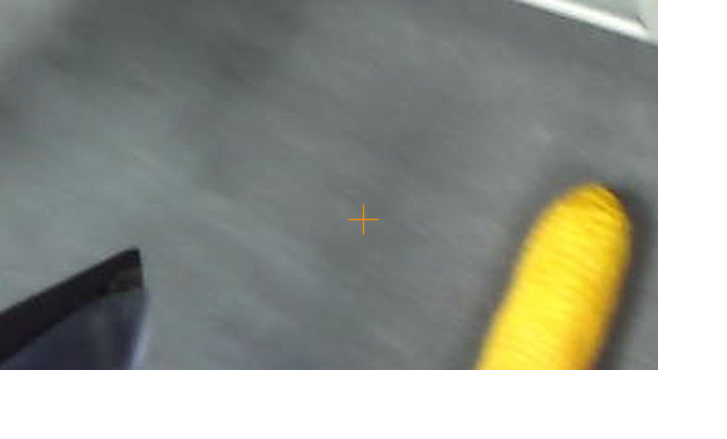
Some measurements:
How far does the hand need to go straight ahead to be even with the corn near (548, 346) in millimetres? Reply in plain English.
The corn near (548, 346) lies ahead of the gripper tips, along the gripper axis, by 137 millimeters.
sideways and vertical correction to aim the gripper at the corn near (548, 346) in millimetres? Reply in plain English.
Getting the TCP in line with the corn near (548, 346) takes 39 millimeters right and 117 millimeters down.
